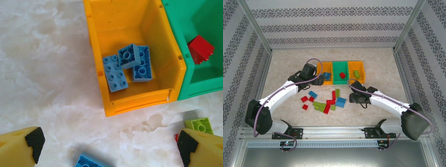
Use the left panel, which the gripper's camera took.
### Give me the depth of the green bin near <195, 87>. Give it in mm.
The green bin near <195, 87> sits about 217 millimetres away.

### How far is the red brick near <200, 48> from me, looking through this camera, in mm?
It's about 245 millimetres away.

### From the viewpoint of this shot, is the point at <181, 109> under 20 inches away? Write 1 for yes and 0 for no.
1

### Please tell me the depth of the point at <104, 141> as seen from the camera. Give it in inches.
9.1 inches, roughly.

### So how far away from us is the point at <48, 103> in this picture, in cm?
Approximately 24.0 centimetres.

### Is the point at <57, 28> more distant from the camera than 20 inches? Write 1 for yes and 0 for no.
0

